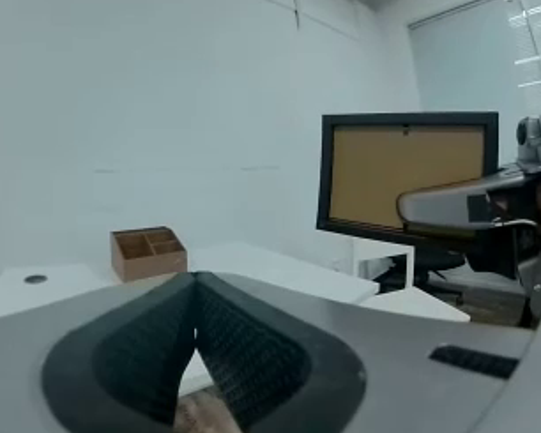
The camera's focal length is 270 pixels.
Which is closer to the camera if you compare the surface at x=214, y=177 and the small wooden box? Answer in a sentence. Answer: In this photo, of the surface at x=214, y=177 and the small wooden box, the one closer to the camera is the small wooden box.
